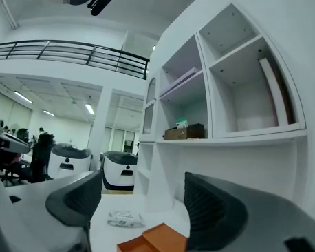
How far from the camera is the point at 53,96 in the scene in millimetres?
2635

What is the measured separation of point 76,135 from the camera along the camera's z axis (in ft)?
14.604

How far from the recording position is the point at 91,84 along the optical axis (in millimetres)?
1918

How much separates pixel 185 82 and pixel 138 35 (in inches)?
162.49

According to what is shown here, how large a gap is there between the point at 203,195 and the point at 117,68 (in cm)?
310.4

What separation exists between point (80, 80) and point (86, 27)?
109.92 inches

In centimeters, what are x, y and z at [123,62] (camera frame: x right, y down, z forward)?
(-93.8, -181.6, 252.3)

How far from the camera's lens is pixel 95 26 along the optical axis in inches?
96.29

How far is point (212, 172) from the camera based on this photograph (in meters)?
0.591

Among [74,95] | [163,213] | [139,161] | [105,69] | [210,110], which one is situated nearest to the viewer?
[210,110]

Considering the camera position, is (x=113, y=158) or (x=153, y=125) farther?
(x=113, y=158)

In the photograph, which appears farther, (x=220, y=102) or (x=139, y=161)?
(x=139, y=161)

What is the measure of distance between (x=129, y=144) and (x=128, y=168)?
378.2cm

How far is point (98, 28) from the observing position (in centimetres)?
249.8

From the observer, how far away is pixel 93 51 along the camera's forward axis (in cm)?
212.7

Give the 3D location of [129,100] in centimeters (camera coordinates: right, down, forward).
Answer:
(-89.9, -79.6, 312.5)

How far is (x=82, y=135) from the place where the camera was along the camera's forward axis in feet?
15.082

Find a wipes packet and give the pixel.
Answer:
(124, 219)
